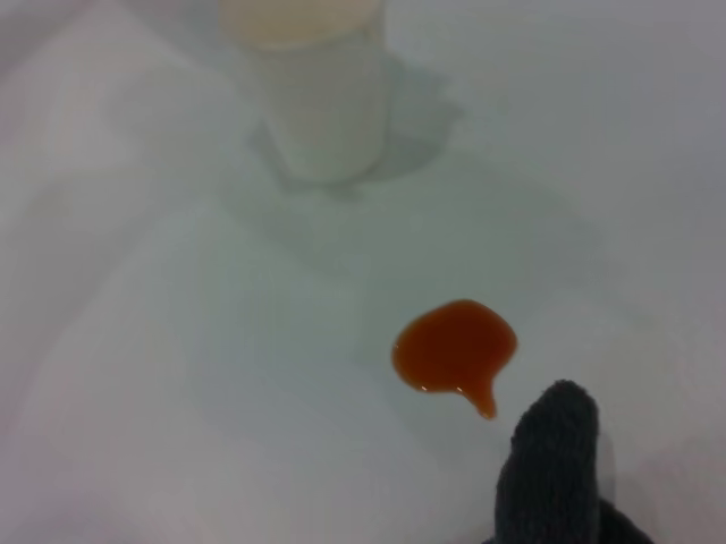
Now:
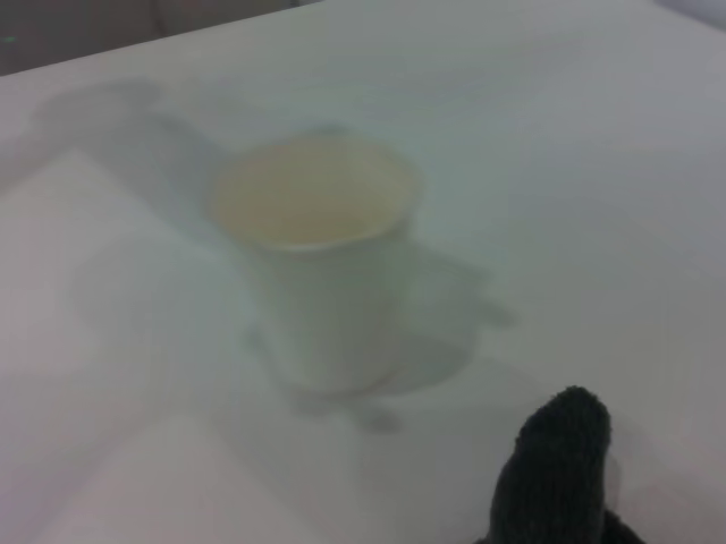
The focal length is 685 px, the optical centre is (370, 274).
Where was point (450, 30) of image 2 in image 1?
out of view
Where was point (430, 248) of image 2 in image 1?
[413, 67]
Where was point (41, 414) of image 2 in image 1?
[97, 206]
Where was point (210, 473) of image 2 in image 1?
[230, 241]
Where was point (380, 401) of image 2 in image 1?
[363, 188]
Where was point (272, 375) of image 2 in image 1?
[277, 173]
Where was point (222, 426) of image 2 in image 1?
[238, 210]
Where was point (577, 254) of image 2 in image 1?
[541, 65]
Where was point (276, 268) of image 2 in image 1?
[265, 67]
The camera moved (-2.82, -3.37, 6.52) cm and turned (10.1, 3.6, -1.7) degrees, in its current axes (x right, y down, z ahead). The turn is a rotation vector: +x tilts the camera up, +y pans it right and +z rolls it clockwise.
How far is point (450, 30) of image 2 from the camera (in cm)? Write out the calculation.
Match in image 1: out of view, so can't triangulate
Estimated depth: about 55.8 cm
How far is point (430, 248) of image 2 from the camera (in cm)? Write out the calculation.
Match in image 1: (413, 67)
Lens distortion: small
Corrected for the turn = (413, 67) rotated by (-10.1, -3.6, 1.7) degrees = (373, 194)
Parallax in x = 373 - 430 = -57 px
Pixels from centre = 373 - 370 = 3 px
Depth = (focal length * move right - pixels from centre * move ahead) / parallax = (685 * (-2.82) - 3 * 6.52) / (-57) = (-1931.7 - 19.56) / (-57) = -1951.26 / (-57) = 34.2 cm
